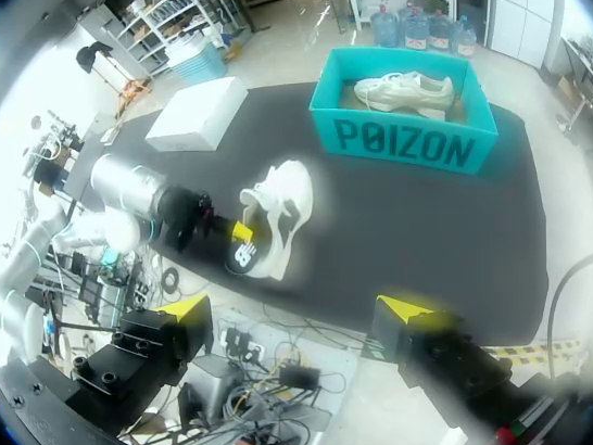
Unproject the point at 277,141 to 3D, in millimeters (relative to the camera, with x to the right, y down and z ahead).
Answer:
(-56, -237, 642)

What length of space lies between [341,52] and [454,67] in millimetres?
329

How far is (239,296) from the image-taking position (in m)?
1.294

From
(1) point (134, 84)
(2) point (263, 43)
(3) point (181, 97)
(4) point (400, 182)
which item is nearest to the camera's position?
(4) point (400, 182)

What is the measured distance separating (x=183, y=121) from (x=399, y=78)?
2.350ft

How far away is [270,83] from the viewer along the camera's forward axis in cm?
201.9

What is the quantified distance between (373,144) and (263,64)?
2.495 metres

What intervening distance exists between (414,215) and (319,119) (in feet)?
0.960

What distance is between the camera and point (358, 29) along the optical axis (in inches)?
77.97

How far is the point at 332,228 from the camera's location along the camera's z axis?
0.504 meters

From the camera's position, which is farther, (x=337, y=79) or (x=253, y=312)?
(x=253, y=312)

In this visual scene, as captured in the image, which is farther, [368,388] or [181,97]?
[368,388]

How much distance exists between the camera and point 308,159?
0.586 metres

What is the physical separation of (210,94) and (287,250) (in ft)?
2.107

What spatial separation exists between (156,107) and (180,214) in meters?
3.624

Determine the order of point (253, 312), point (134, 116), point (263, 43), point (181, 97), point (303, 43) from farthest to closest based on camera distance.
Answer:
point (134, 116), point (263, 43), point (303, 43), point (253, 312), point (181, 97)

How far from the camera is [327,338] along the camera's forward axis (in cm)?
105.2

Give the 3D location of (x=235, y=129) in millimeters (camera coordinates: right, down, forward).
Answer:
(-211, -318, 723)

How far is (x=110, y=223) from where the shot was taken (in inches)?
14.16

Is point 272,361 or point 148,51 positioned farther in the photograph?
point 148,51

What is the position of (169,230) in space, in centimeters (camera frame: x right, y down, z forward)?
(-23.1, 1.6, 37.4)

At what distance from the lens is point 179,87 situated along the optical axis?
2.780 m

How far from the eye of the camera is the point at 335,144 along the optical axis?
528mm
